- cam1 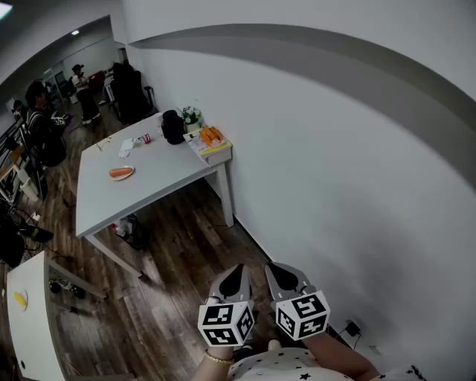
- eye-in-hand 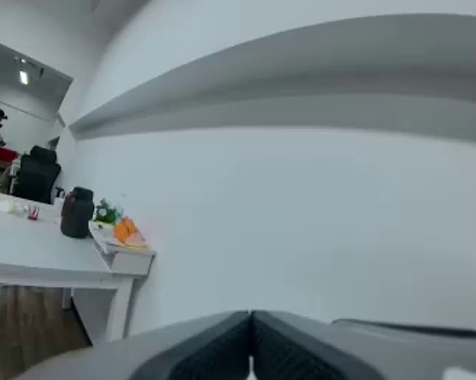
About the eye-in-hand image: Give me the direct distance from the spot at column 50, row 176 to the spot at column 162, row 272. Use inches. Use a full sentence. Measured in 3D, the distance from the spot at column 50, row 176 to the spot at column 162, row 272 is 98.2 in.
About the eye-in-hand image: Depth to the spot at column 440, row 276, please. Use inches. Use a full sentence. The depth of the spot at column 440, row 276 is 11.2 in.
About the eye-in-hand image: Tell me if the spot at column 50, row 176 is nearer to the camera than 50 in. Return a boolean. false
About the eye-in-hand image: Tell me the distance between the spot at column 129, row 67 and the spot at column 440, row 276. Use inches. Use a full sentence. Measured in 3D, the distance from the spot at column 129, row 67 to the spot at column 440, row 276 is 61.3 in.
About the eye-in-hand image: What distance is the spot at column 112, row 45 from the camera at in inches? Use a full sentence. In camera coordinates, the spot at column 112, row 45 has a depth of 81.5 in.
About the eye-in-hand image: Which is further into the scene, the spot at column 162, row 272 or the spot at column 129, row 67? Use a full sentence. Of the spot at column 162, row 272 and the spot at column 129, row 67, the more distant from the viewpoint is the spot at column 129, row 67.
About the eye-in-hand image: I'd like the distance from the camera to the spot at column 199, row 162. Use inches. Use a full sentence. Seen from the camera, the spot at column 199, row 162 lies at a depth of 29.3 in.
